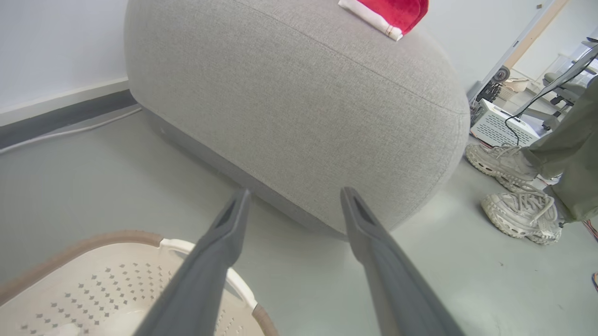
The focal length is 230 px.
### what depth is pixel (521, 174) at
Around 88.2 cm.

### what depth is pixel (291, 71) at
Around 26.9 cm.

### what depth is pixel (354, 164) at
Around 28.4 cm.

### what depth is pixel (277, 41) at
Around 26.7 cm.

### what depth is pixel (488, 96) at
Around 166.8 cm.

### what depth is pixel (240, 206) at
Around 9.2 cm.

